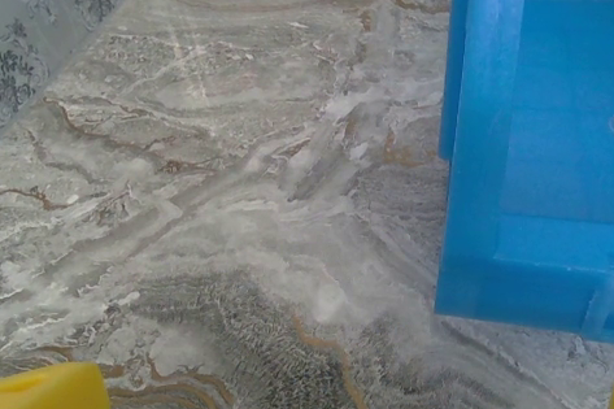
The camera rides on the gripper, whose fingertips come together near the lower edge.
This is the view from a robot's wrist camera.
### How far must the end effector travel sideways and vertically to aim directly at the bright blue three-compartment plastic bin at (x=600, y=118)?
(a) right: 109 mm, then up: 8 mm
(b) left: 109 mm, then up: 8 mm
(a)

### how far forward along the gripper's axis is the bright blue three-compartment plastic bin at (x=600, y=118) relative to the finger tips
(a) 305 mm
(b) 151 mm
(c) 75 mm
(b)

